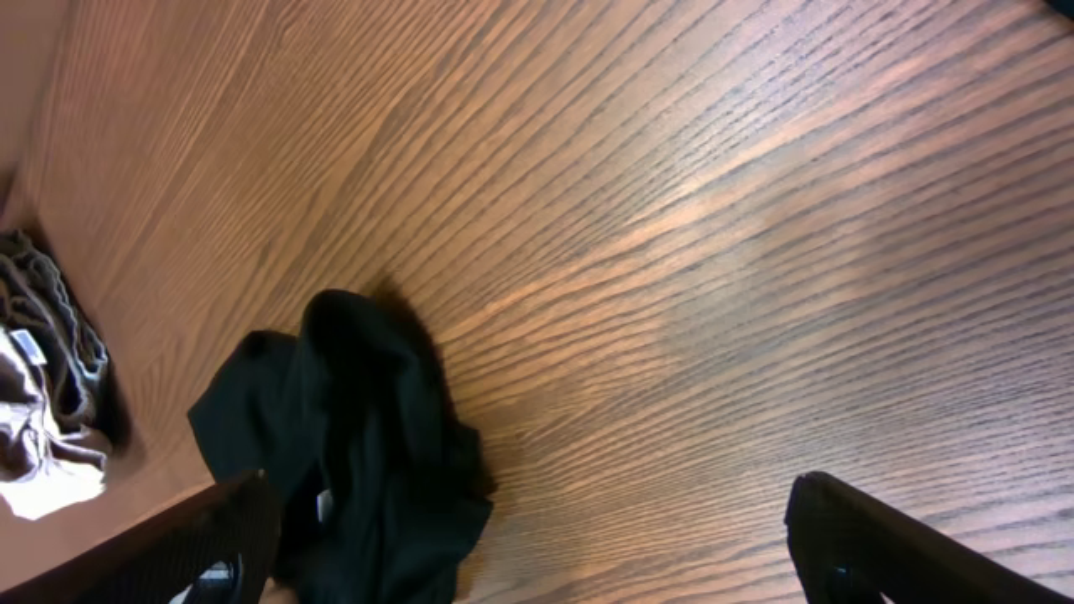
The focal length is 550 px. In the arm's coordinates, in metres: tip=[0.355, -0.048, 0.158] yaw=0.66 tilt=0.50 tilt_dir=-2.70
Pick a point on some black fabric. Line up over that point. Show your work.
Black fabric: at (323, 410)
Spot straight below the gripper: (718, 273)
Error right in the picture ≈ -0.190 m
Error up in the picture ≈ -0.091 m
Picture right, in the arm's axes = (cos(yaw), sin(yaw)) = (cos(0.66), sin(0.66)) = (0.790, 0.613)
Picture up, in the arm's axes = (-sin(yaw), cos(yaw)) = (-0.613, 0.790)
Move = error right × picture right + error up × picture up = -0.190 × (0.790, 0.613) + (-0.091) × (-0.613, 0.790) = (-0.094, -0.188) m
Goal = tip + move = (0.355, -0.048) + (-0.094, -0.188) = (0.261, -0.236) m
Length of the move = √((-0.094)² + (-0.188)²) = 0.210 m
Lined up to begin with (within 0.02 m)? 0.210 ≥ 0.02, so no
